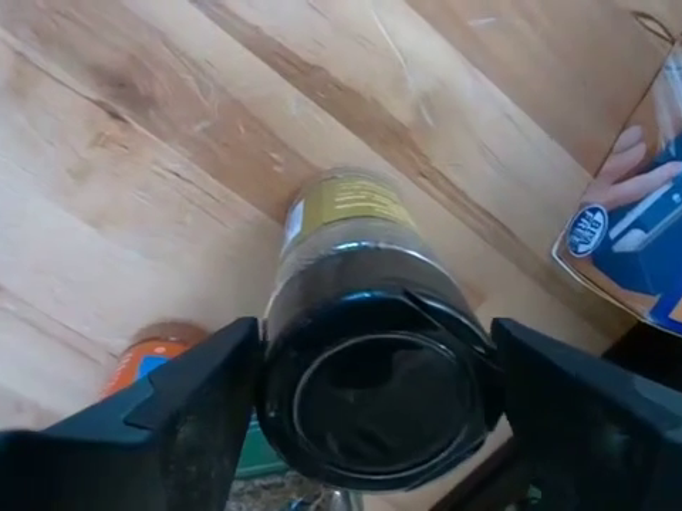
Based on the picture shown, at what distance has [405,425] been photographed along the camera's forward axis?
92 millimetres

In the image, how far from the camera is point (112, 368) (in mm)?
199

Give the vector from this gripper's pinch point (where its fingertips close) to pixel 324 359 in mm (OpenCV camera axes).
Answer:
(-12, 0, -24)

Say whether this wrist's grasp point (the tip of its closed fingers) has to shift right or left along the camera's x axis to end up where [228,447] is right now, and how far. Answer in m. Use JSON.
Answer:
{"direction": "left", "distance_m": 0.030}

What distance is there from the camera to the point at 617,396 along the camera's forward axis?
0.068m

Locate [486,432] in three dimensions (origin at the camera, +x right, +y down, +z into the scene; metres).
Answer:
(0.030, 0.036, 0.095)

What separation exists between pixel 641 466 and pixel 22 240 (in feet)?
0.664

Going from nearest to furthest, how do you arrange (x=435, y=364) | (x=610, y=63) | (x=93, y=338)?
(x=435, y=364)
(x=610, y=63)
(x=93, y=338)

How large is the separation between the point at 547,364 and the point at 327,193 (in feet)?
0.303

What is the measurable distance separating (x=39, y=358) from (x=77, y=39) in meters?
0.132

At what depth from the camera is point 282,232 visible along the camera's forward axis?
18.1 centimetres

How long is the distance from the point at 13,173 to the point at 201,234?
0.231ft

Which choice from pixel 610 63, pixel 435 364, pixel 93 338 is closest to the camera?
pixel 435 364

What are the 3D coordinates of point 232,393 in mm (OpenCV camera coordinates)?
(-20, 26, 85)

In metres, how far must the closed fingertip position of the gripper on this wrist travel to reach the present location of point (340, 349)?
0.026

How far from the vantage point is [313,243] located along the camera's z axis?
0.117m

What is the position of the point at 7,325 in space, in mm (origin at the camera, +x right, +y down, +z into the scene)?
(-139, 29, 188)

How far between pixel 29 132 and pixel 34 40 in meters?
0.031

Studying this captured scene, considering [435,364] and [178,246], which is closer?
[435,364]

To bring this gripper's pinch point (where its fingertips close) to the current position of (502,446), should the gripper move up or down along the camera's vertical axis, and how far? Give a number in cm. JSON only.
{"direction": "down", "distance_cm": 7.5}

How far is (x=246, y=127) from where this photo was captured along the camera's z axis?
165 mm

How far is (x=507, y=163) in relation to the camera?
0.174 meters

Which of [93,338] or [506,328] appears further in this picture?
[93,338]

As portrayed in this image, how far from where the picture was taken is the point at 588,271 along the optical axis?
16.6cm

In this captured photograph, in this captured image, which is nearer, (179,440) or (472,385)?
(179,440)

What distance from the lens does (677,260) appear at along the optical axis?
0.138 metres

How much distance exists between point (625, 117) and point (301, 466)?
6.51 inches
